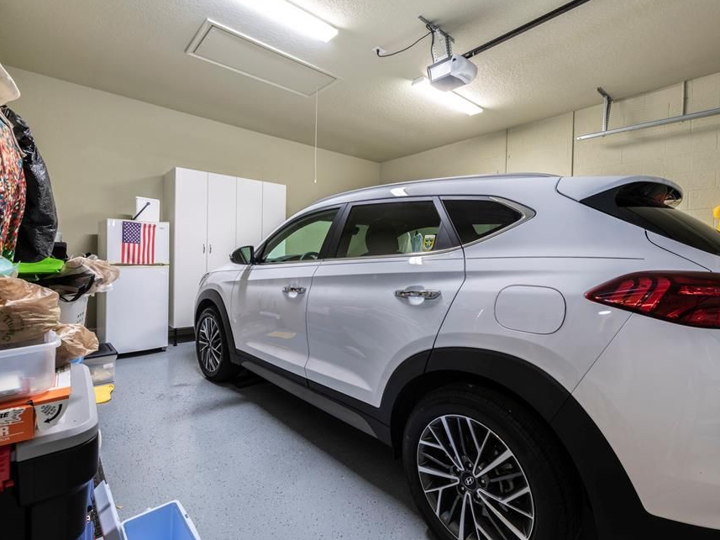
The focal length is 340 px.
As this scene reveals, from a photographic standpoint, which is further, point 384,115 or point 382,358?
point 384,115

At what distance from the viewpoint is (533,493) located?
102 cm

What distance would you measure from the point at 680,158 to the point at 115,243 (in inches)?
244

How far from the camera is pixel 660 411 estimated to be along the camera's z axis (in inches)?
33.6

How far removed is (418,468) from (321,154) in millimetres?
5767

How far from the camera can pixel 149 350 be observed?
379 cm

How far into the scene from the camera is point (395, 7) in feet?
8.53

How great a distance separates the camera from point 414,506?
1522mm

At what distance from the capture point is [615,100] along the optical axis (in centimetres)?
411

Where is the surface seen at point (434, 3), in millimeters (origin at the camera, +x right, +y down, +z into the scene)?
(570, -2038, 2566)

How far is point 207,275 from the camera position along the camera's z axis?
9.61 ft

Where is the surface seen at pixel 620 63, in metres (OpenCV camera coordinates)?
(2.57, -2.04, 3.32)

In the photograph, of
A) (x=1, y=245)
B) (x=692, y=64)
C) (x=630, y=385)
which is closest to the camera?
(x=630, y=385)

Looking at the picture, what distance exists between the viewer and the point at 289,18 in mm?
2690

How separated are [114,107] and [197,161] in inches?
41.8

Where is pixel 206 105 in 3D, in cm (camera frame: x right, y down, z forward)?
(-200, -214, 434)

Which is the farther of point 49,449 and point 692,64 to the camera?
point 692,64

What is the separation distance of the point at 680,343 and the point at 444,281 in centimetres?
67

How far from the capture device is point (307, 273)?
1918 mm

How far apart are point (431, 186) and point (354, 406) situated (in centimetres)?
111

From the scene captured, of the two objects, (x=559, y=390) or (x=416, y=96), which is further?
(x=416, y=96)

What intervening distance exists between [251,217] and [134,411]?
9.69 ft

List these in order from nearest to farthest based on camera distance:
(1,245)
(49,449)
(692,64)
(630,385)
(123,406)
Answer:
(49,449)
(630,385)
(1,245)
(123,406)
(692,64)
